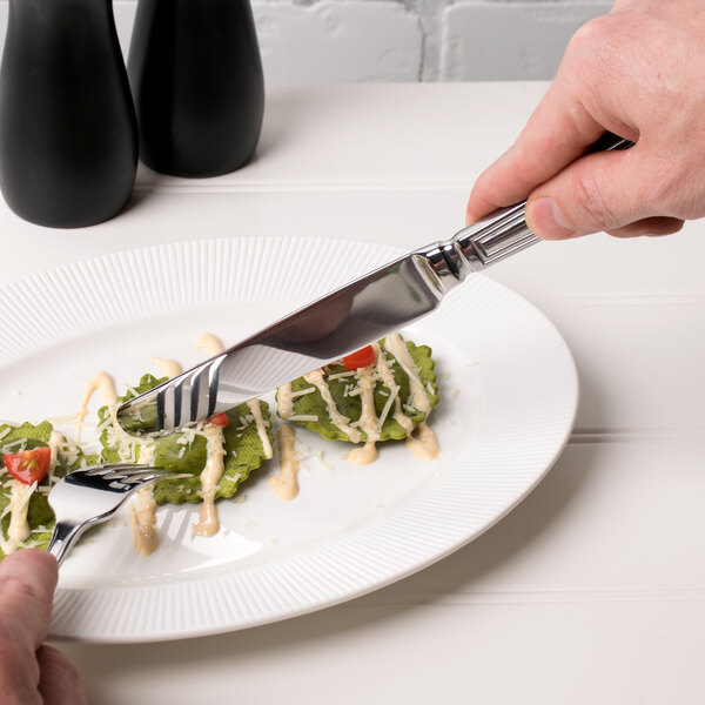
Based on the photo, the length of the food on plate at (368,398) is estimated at 2.4in.
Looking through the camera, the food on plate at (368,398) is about 22.4in away.
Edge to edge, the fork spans 0.8in.
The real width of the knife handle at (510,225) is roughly 0.6in.
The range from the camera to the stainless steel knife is 21.1in.
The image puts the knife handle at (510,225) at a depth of 21.0in.
